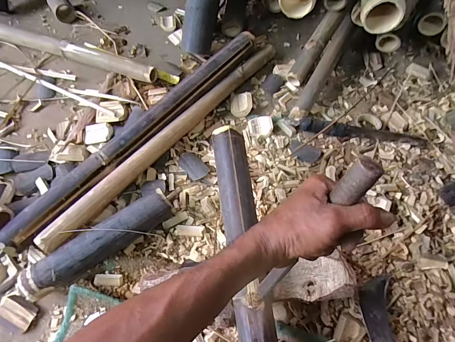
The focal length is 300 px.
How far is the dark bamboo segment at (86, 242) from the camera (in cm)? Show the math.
Endpoints: (19, 293), (168, 202)
Real size ~ 30.7 cm
Apparent size = sqrt((168 - 19)**2 + (293 - 202)**2) = 175 px
Depth = focal length * real size / apparent size = 300 * 30.7 / 175 = 52.6 cm
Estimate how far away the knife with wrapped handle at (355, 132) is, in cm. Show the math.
Endpoints: (299, 123), (426, 145)
Real size ~ 27.2 cm
Apparent size = sqrt((426 - 299)**2 + (145 - 123)**2) = 129 px
Depth = focal length * real size / apparent size = 300 * 27.2 / 129 = 63.3 cm
